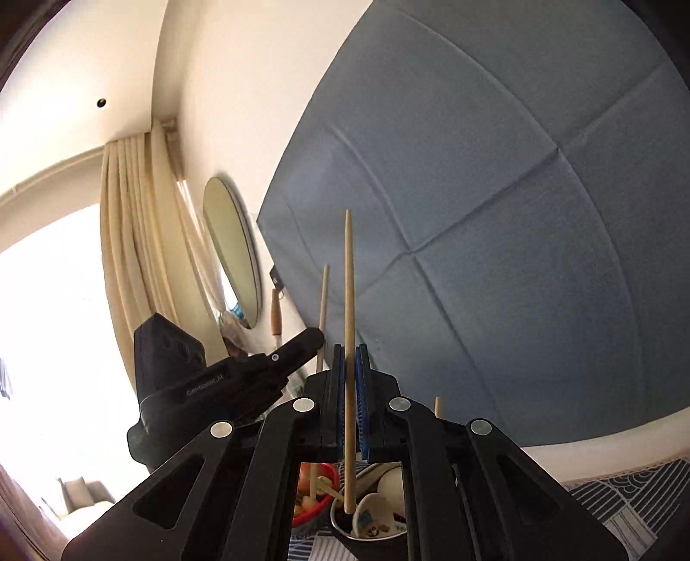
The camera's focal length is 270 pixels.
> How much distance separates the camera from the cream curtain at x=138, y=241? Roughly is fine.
0.99 m
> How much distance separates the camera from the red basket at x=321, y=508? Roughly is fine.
0.28 m
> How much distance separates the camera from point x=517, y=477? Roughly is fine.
0.05 m
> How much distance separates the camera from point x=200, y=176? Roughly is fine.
1.01 m
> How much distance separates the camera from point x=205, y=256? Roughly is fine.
1.25 m
